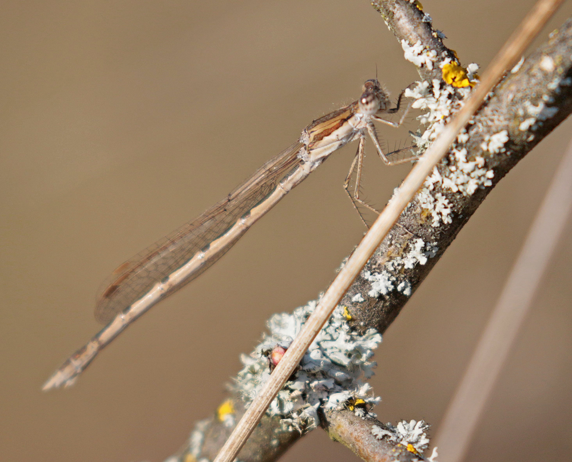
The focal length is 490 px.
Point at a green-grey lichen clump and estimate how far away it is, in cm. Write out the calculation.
Position in the image: (314, 369)
Opposite edges: (233, 390), (380, 340)
Size in the image = √((380 − 233)² + (390 − 340)²) = 155 px
True size ≈ 1.4 cm
Distance = focal length × true size ÷ size in the image = 490 × 1.4 ÷ 155 = 4.4 cm
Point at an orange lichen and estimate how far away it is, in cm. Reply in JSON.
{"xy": [456, 75], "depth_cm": 4.1}
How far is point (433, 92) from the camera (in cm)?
4.2
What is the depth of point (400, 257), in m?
0.042
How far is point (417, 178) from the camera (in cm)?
3.7
